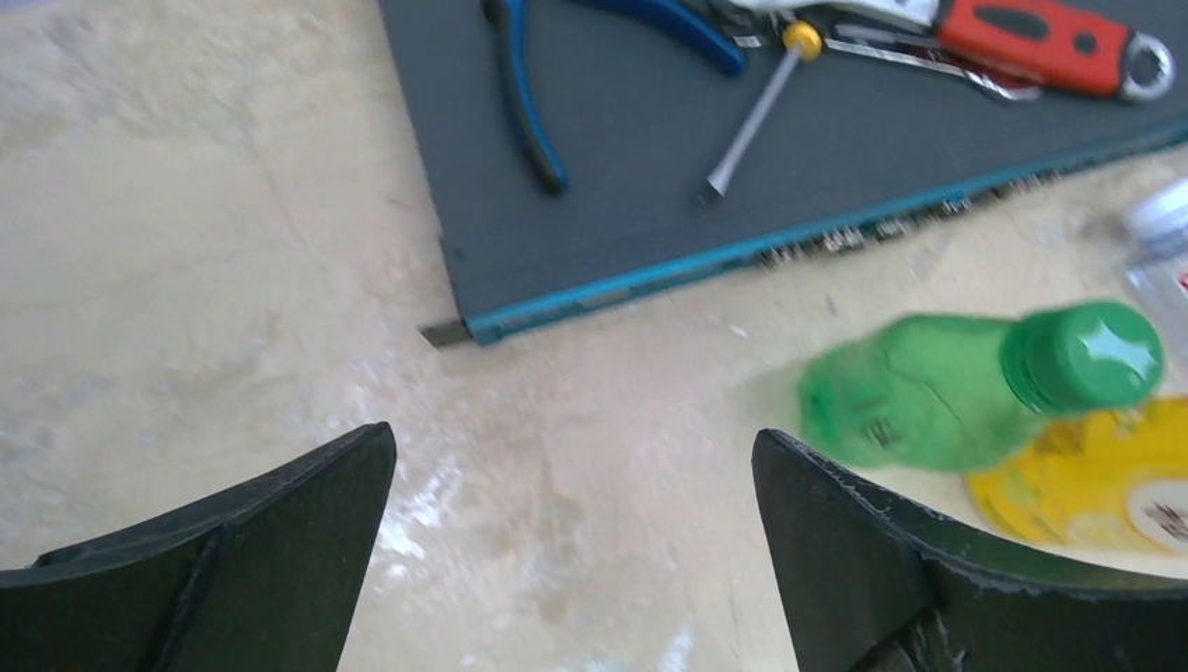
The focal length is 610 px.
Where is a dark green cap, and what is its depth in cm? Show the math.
Pixel: (1082, 350)
Edges: (1075, 305), (1091, 411)
Size in the image = √((1091 − 1075)² + (411 − 305)²) = 107 px
Physical size ≈ 2.8 cm
Depth = focal length × physical size / size in the image = 610 × 2.8 / 107 = 16.0 cm
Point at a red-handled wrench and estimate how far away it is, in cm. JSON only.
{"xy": [1050, 42], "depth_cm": 29.1}
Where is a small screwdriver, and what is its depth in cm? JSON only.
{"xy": [802, 41], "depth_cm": 28.8}
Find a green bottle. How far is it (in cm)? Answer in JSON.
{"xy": [933, 395], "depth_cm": 20.2}
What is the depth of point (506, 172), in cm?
28.0
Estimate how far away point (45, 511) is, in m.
0.277
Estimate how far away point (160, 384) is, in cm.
29.3
